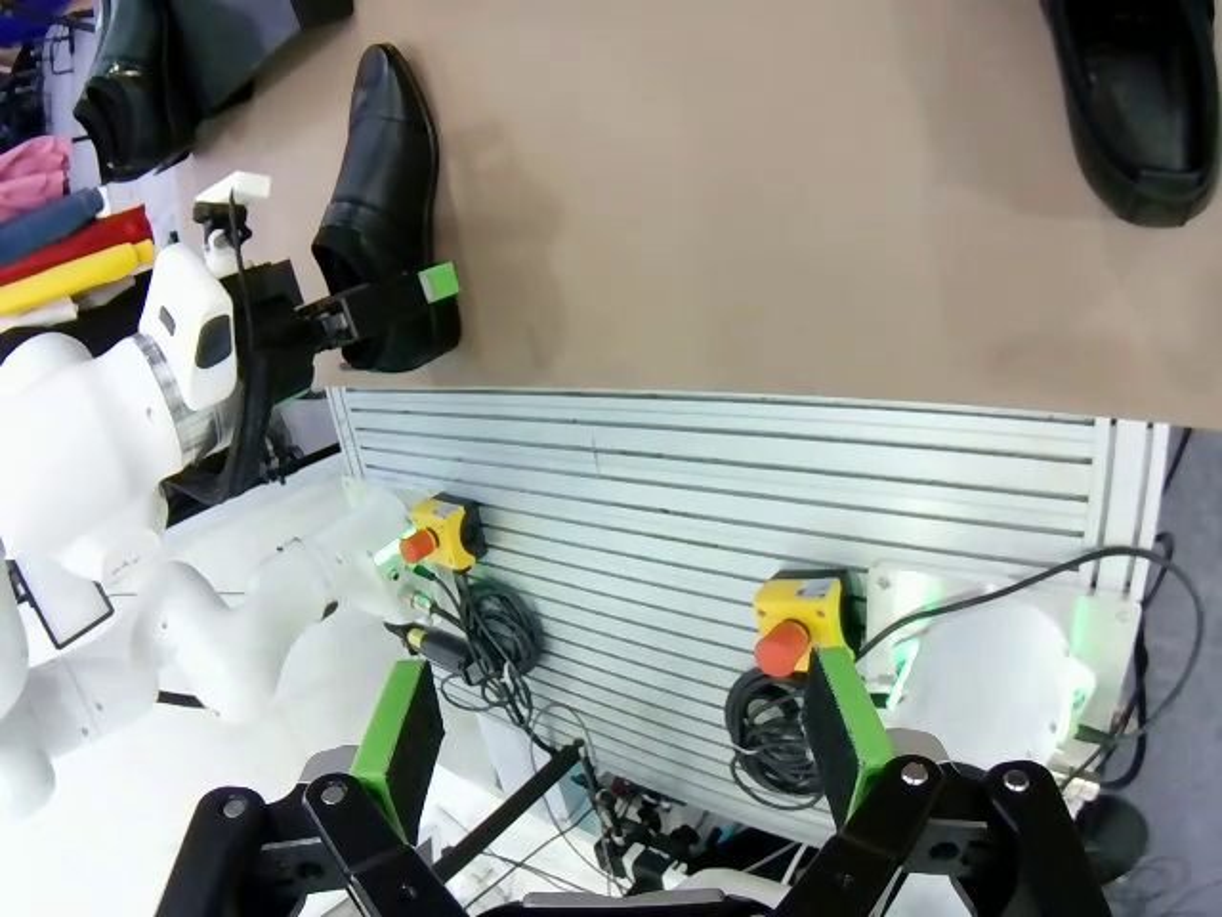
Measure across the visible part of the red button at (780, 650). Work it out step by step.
True size ≈ 5.0 cm
Opposite edges: (764, 673), (799, 625)
Size in pixels = √((799 − 764)² + (673 − 625)²) = 59 px
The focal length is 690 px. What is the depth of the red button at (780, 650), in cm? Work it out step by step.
Depth = focal length × true size / size in pixels = 690 × 5.0 / 59 = 58.5 cm
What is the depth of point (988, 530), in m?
0.50
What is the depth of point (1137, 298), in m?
0.27
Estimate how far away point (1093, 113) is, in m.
0.19
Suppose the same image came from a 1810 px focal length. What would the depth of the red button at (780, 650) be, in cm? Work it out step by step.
Depth = focal length × true size / size in pixels = 1810 × 5.0 / 59 = 153.4 cm
